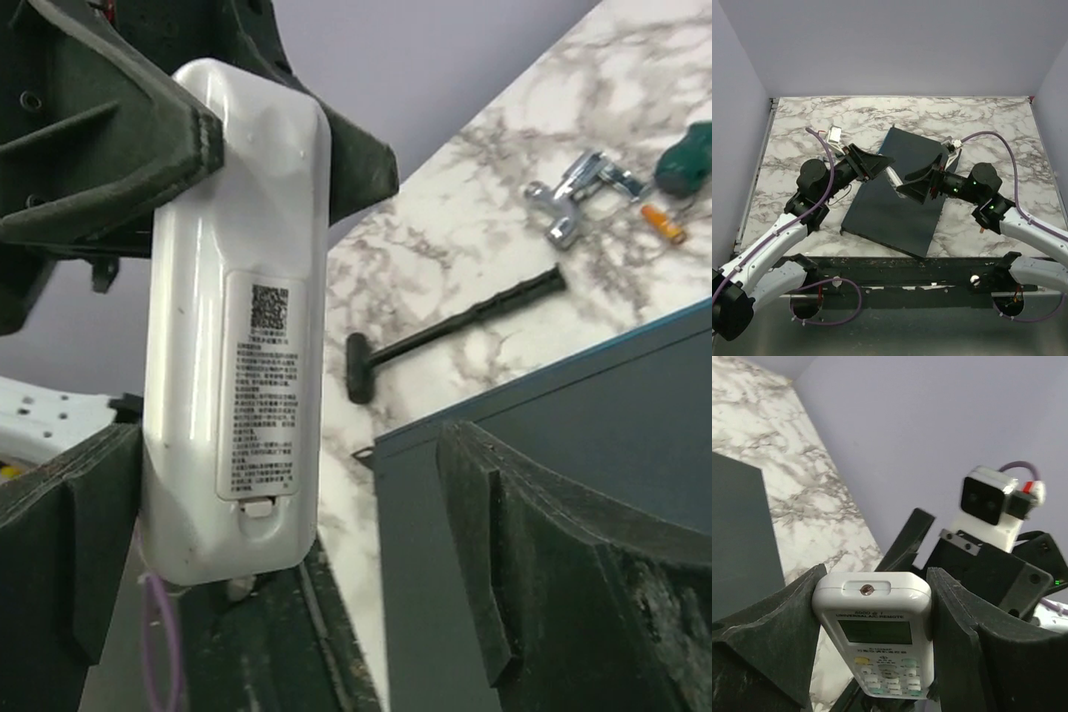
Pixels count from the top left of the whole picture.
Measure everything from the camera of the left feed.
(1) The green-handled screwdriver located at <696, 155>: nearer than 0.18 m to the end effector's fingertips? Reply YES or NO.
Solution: NO.
